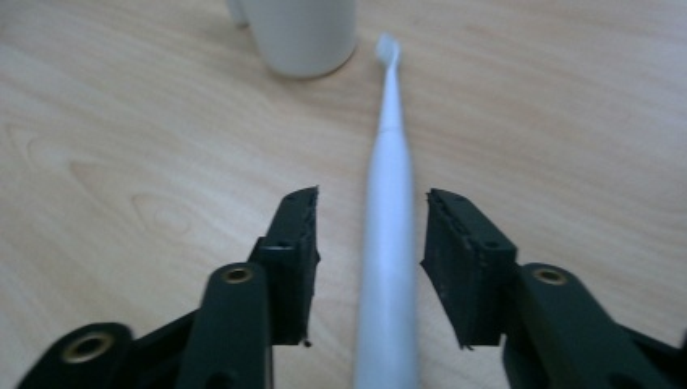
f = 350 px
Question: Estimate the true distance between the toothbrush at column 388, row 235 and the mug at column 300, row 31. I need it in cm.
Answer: 13.2 cm.

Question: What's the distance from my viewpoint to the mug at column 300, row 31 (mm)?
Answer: 209 mm.

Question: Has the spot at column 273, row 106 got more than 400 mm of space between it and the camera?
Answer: No.

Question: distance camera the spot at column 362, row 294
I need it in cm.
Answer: 16.1 cm.

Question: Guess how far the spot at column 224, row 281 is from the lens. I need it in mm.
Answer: 67 mm.

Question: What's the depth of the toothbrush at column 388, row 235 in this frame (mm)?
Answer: 168 mm.

